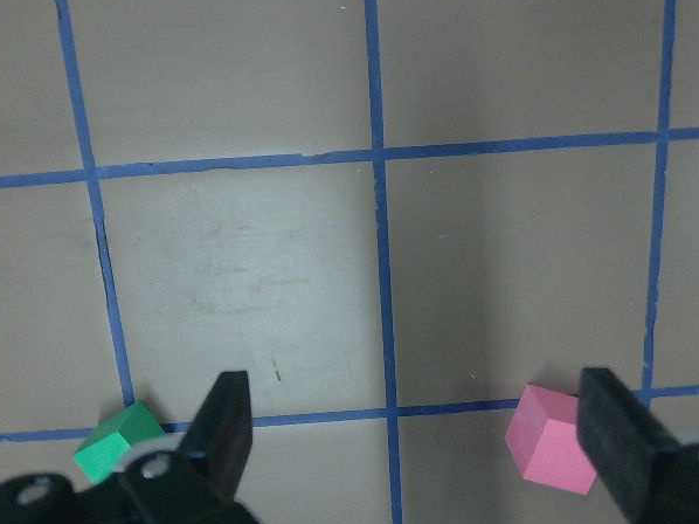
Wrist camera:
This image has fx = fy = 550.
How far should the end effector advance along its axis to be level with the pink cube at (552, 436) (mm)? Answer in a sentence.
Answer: In the pointing direction, the distance still to close between the jaws and the pink cube at (552, 436) is 267 mm.
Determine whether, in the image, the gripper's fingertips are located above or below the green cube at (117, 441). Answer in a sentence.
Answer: In the image, the gripper's fingertips are above the green cube at (117, 441).
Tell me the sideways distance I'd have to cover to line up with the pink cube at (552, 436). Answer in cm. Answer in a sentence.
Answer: Compared with the fingertips, the pink cube at (552, 436) sits off to the side by 13.1 cm to the right.
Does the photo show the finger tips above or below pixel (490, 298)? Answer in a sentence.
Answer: In the photo, the finger tips are below pixel (490, 298).
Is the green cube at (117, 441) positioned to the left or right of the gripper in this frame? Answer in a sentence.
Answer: Relative to the end effector, the green cube at (117, 441) falls on the left.
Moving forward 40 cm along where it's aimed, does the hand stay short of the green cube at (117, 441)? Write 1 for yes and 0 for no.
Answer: 0
